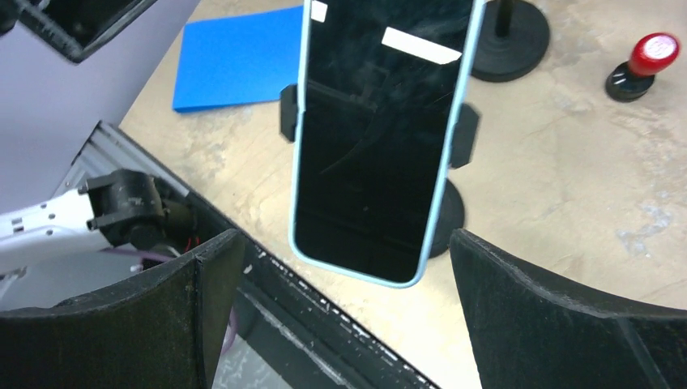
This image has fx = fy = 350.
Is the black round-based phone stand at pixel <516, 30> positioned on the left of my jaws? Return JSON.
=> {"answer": false}
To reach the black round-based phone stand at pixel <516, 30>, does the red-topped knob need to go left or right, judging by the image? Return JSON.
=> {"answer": "left"}
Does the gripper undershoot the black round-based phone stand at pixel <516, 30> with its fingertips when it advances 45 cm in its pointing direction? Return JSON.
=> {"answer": false}
